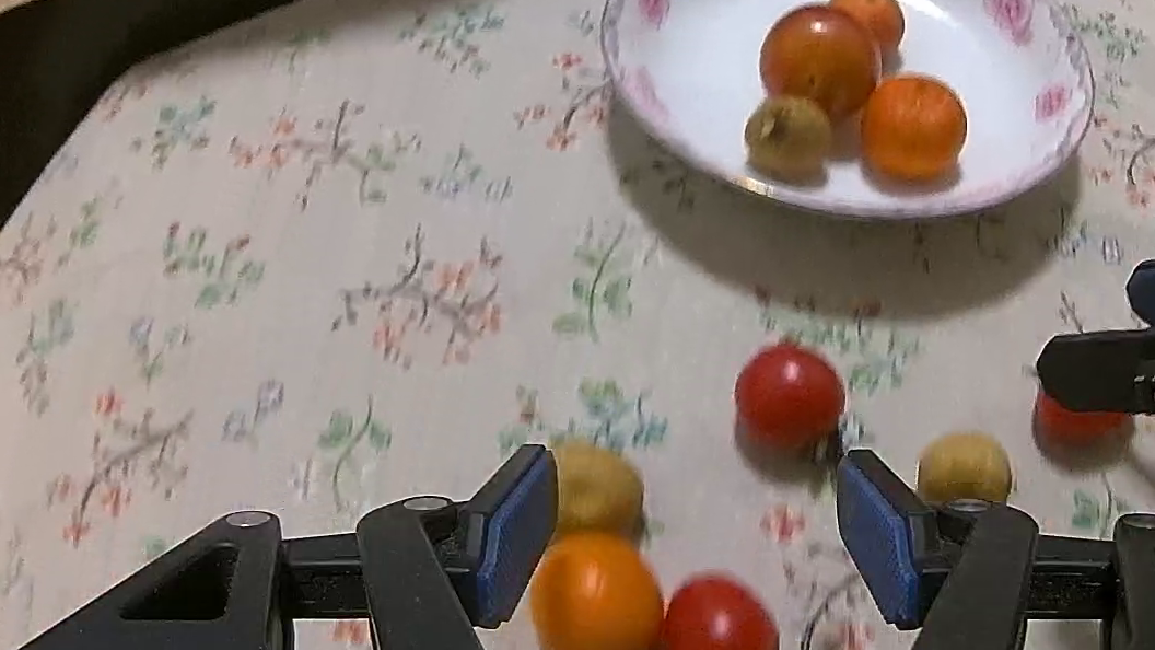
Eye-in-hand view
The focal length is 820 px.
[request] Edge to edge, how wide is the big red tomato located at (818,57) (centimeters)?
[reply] 3.9cm
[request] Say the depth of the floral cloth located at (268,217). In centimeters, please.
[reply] 26.0cm
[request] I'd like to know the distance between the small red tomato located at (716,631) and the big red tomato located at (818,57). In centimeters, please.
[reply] 17.7cm
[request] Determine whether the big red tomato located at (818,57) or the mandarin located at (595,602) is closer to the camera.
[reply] the mandarin
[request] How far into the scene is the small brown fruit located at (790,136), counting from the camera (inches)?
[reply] 9.9in
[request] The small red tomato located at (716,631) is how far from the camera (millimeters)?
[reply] 165mm
